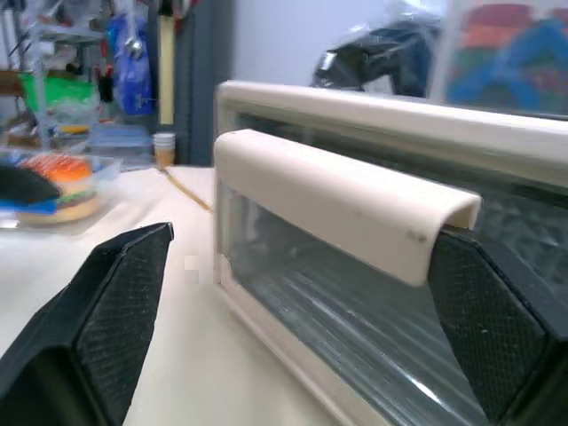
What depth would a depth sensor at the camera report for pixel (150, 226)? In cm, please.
9.3 cm

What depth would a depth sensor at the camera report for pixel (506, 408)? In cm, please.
6.4 cm

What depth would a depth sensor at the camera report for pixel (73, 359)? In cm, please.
5.6 cm

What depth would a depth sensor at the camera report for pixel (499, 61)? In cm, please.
15.4 cm

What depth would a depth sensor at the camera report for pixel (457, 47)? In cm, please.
16.0 cm

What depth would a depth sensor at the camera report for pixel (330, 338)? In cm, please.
24.3 cm

